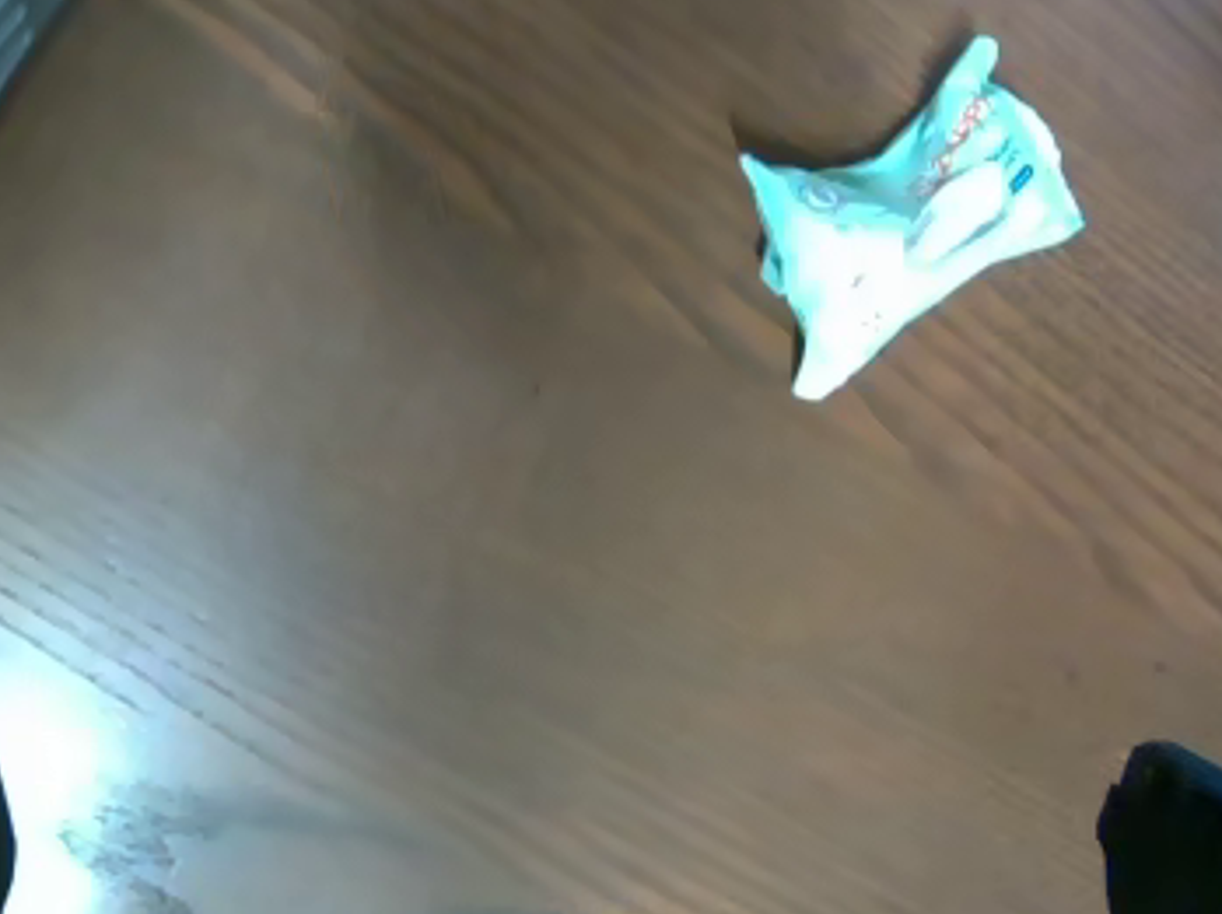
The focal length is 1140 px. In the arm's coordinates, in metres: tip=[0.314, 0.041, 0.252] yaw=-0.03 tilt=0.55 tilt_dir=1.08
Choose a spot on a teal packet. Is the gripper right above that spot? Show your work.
Teal packet: at (894, 225)
Going straight down, the gripper lands at: (314, 543)
Offset right in the picture ≈ 0.177 m
Offset up in the picture ≈ 0.101 m
Picture right, in the arm's axes = (cos(yaw), sin(yaw)) = (cos(-0.03), sin(-0.03)) = (1.000, -0.030)
Picture up, in the arm's axes = (-sin(yaw), cos(yaw)) = (0.030, 1.000)
Move = offset right × picture right + offset up × picture up = 0.177 × (1.000, -0.030) + 0.101 × (0.030, 1.000) = (0.180, 0.096) m
Target = tip + move = (0.314, 0.041) + (0.180, 0.096) = (0.494, 0.137) m
Length of the move = √(0.180² + 0.096²) = 0.204 m
Lined up (within 0.02 m)? 0.204 ≥ 0.02, so no
